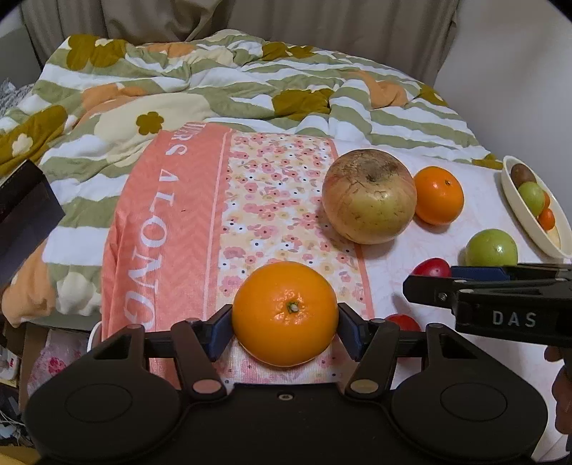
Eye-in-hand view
Measured from the camera, the big apple @ (369, 196) is 16cm away.
Measured from the camera, pixel (250, 349) is 13cm away.
Measured from the camera, the floral cloth @ (272, 200) is 22cm away.
Measured from the camera, pixel (334, 300) is 13cm away.
Measured from the camera, pixel (350, 364) is 16cm away.
